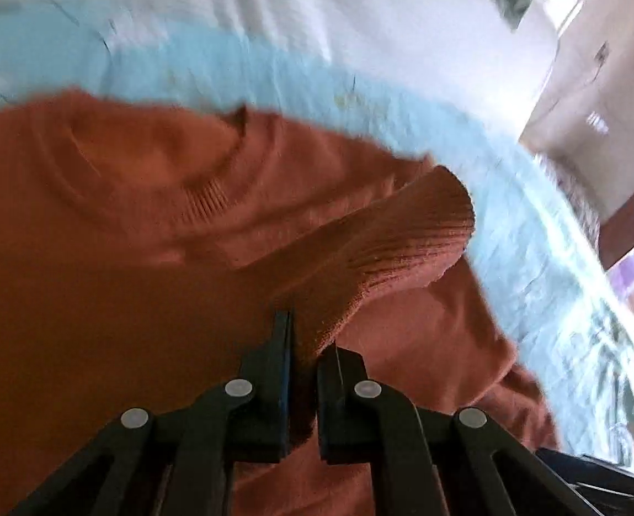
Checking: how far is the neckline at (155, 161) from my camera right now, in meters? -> approximately 0.194 m
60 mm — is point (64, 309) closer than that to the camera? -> no
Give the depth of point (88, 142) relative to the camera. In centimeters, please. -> approximately 17.0 cm
